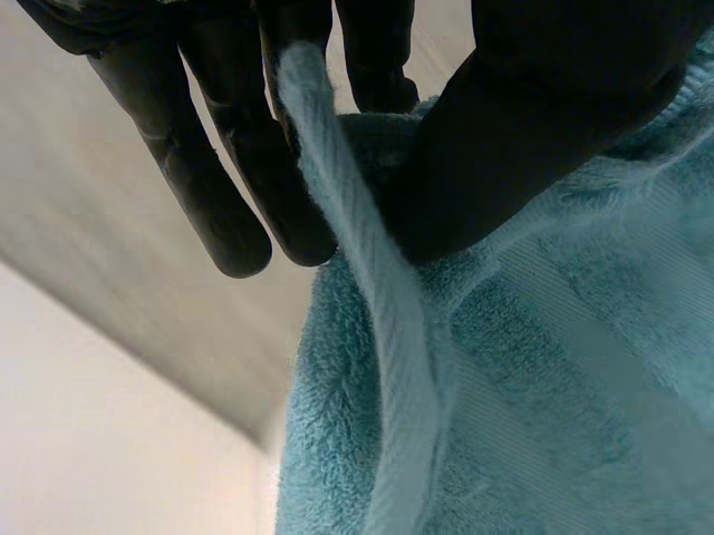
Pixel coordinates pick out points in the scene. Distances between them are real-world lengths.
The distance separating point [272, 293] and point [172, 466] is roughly 10 inches.
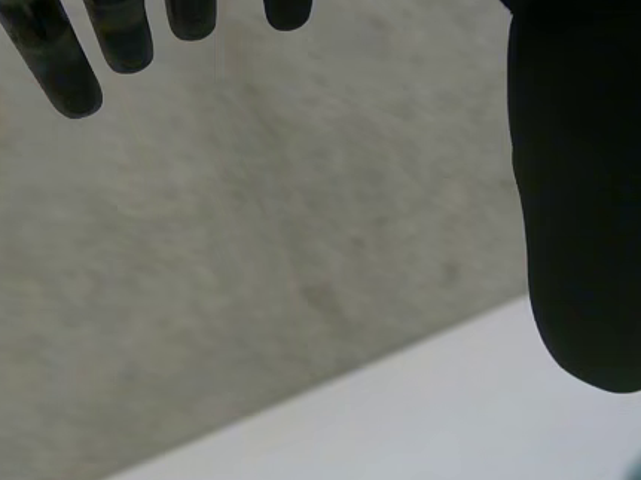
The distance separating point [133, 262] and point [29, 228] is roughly 4 inches.
